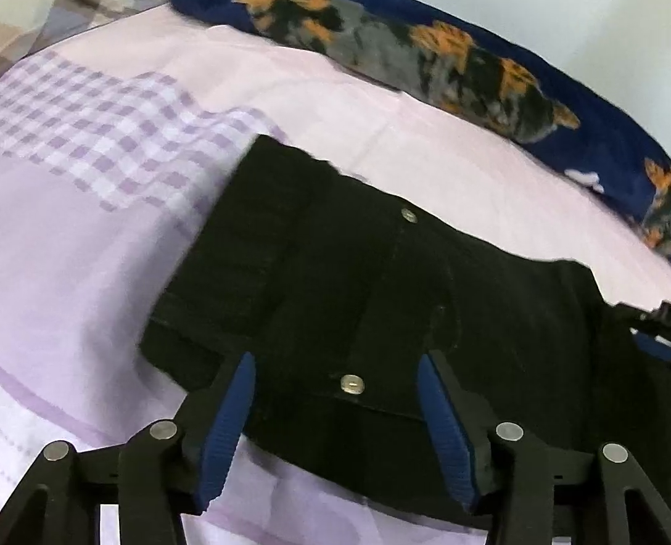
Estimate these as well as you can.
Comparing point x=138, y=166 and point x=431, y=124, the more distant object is point x=431, y=124.
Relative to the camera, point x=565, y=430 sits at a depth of 22.3 cm.
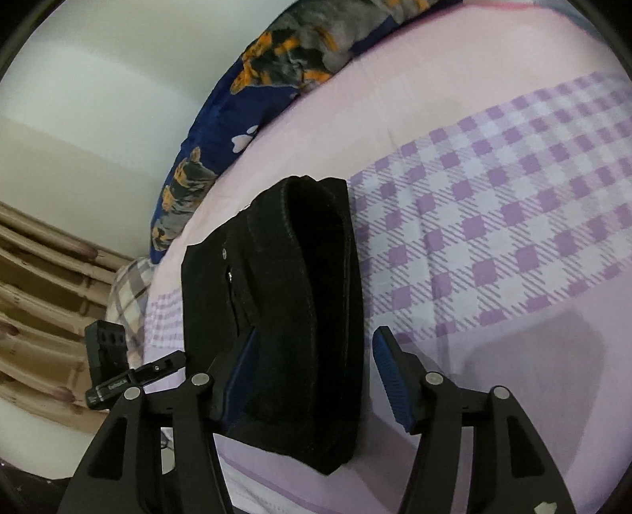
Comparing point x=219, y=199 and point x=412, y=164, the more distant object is point x=219, y=199.
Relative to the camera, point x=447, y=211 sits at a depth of 12.9 cm.
